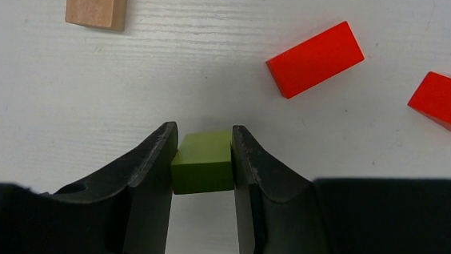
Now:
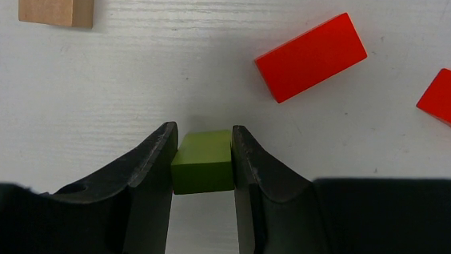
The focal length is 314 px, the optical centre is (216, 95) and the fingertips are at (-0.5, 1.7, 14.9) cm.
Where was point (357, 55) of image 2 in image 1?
[355, 58]
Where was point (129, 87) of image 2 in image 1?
[154, 85]
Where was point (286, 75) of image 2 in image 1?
[294, 74]
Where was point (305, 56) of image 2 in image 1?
[310, 58]
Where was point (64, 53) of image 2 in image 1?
[97, 53]
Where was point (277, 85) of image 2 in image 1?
[286, 83]
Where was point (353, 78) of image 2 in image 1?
[352, 78]
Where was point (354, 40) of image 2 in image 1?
[353, 45]
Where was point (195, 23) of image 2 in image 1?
[214, 29]
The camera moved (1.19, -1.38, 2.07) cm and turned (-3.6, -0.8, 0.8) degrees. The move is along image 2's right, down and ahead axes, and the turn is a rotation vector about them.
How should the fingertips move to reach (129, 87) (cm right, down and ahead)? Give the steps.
Same point in image 1: (154, 85)
Lens distortion: small
With the camera's turn undone = (154, 85) rotated by (3.6, 0.8, -0.8) degrees = (158, 66)
Parallax in x = 158 - 129 = 29 px
Pixels from centre = 158 - 216 = -58 px
Depth = (focal length × move right - pixels from centre × move ahead) / parallax = (314 × 1.19 - (-58) × 2.07) / 29 = (373.66 - (-120.06)) / 29 = 493.72 / 29 = 17.0 cm
Right of the camera = (x - centre x) × depth / focal length = (129 - 216) × 17.0 / 314 = -4.7 cm
Down from the camera = (y - centre y) × depth / focal length = (87 - 95) × 17.0 / 314 = -0.4 cm
Offset = (right, down, depth) - fingertips = (-4.7, -0.4, 17.0) - (-0.5, 1.7, 14.9) = (-4.2, -2.1, 2.1) cm
Between the fingers? no
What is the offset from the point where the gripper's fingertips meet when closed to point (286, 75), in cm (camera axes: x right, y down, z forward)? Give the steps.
Same point in image 1: (294, 74)
Lens distortion: small
With the camera's turn undone = (294, 74) rotated by (3.6, 0.8, -0.8) degrees = (299, 53)
Parallax in y = 53 - 75 = -22 px
Pixels from centre = 53 - 95 = -42 px
Depth = (focal length × move down - pixels from centre × move ahead) / parallax = (314 × (-1.38) - (-42) × 2.07) / (-22) = (-433.32 - (-86.94)) / (-22) = -346.38 / (-22) = 15.7 cm
Right of the camera = (x - centre x) × depth / focal length = (286 - 216) × 15.7 / 314 = 3.5 cm
Down from the camera = (y - centre y) × depth / focal length = (75 - 95) × 15.7 / 314 = -1.0 cm
Offset = (right, down, depth) - fingertips = (3.5, -1.0, 15.7) - (-0.5, 1.7, 14.9) = (4.0, -2.7, 0.8) cm
Between the fingers? no
